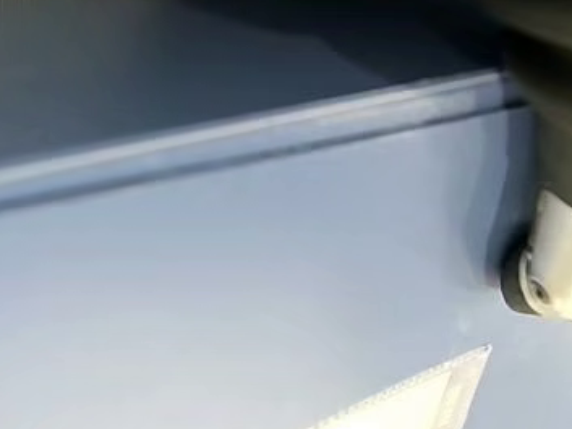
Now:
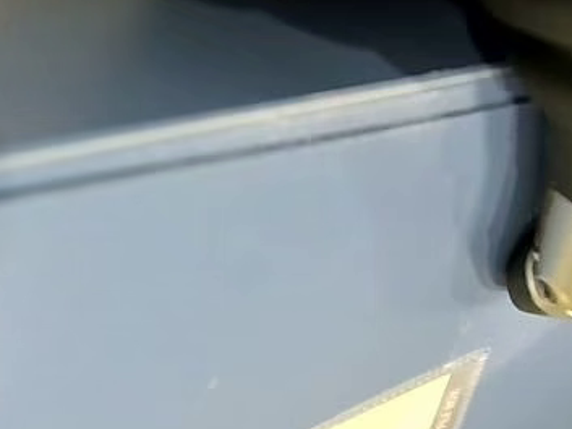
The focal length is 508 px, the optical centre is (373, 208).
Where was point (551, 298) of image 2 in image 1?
on the gripper
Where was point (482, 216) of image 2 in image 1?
moved
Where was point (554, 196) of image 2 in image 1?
on the gripper
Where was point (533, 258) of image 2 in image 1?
on the gripper
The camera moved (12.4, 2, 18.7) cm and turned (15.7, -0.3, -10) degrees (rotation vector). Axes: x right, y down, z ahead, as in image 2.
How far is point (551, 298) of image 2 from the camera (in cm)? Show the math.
Same point in image 1: it moves with the camera, so can't triangulate
Depth by eye ~ 9.2 cm
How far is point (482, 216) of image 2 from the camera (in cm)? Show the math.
Same point in image 1: it moved, so can't triangulate
Depth by eye ~ 8.6 cm
